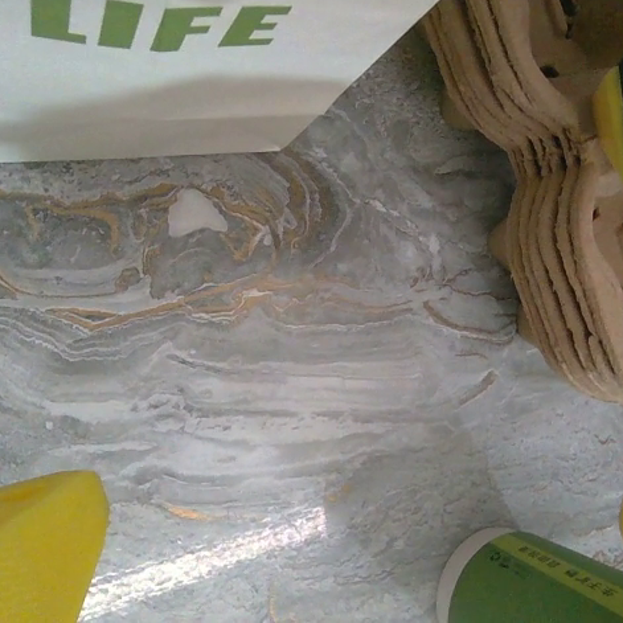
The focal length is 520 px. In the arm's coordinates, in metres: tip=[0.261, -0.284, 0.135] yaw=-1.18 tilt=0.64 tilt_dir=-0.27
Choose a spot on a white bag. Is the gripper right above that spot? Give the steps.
White bag: at (41, 73)
Going straight down, the gripper lands at: (235, 409)
Error right in the image ≈ -0.057 m
Error up in the image ≈ 0.085 m
Image right, in the arm's axes = (cos(yaw), sin(yaw)) = (cos(-1.18), sin(-1.18)) = (0.381, -0.925)
Image up, in the arm's axes = (-sin(yaw), cos(yaw)) = (0.925, 0.381)
Move = error right × image right + error up × image up = -0.057 × (0.381, -0.925) + 0.085 × (0.925, 0.381) = (0.057, 0.085) m
Target = tip + move = (0.261, -0.284) + (0.057, 0.085) = (0.318, -0.199) m
Distance to move = √(0.057² + 0.085²) = 0.102 m
Lined up (within 0.02 m)? 0.102 ≥ 0.02, so no
